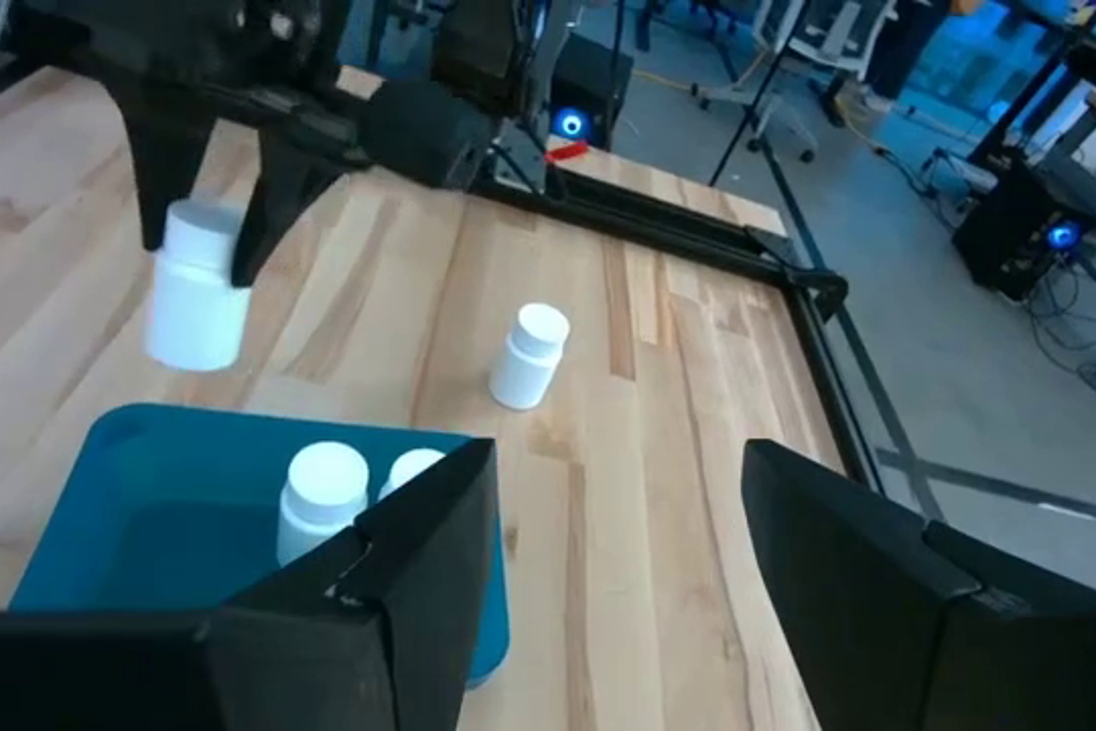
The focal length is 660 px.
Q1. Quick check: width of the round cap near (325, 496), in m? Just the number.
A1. 0.035

